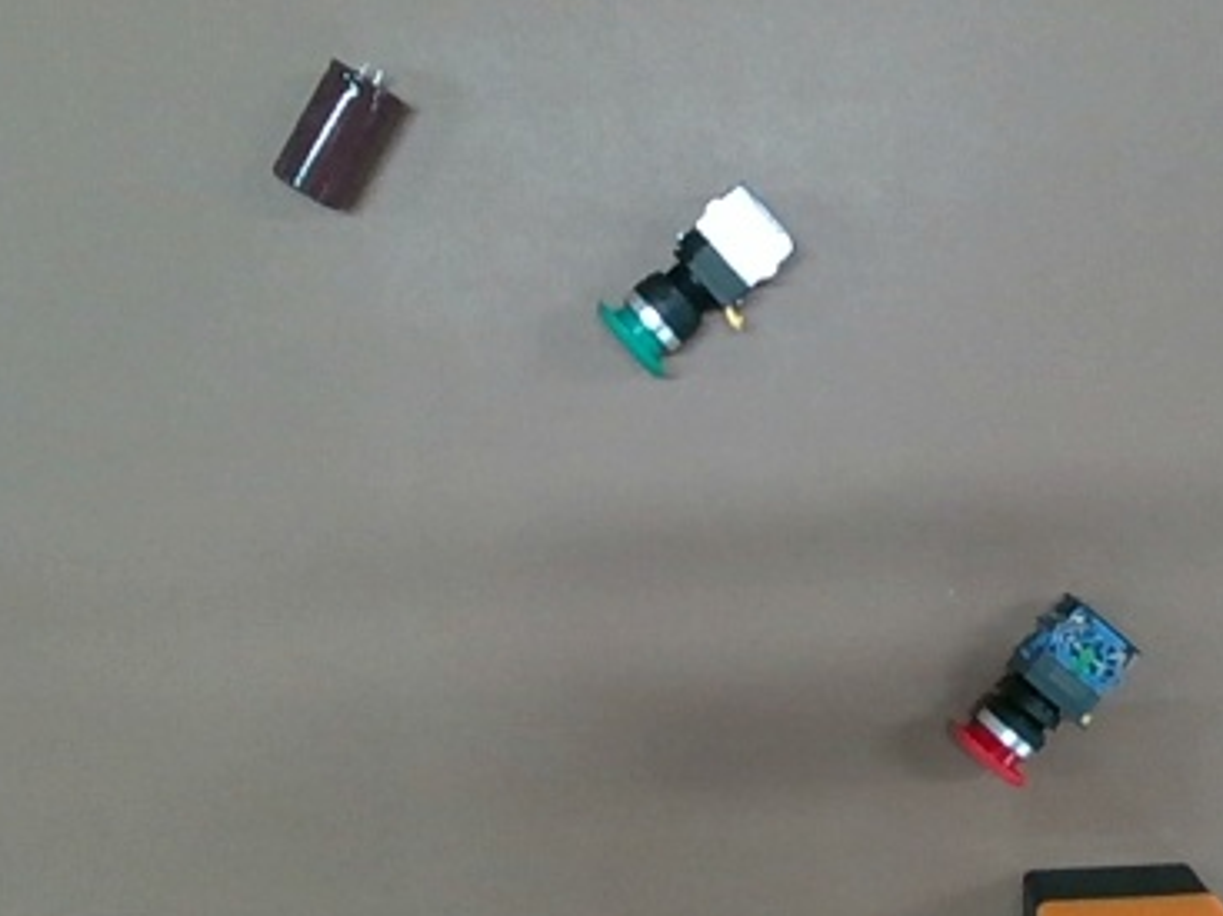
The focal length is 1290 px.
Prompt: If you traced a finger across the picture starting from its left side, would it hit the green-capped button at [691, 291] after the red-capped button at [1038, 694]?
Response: No.

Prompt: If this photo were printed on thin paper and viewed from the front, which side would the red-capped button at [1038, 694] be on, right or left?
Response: Right.

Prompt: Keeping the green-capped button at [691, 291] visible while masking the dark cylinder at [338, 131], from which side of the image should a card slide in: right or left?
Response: Left.

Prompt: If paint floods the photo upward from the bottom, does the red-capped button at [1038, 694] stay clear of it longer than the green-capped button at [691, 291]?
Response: No.

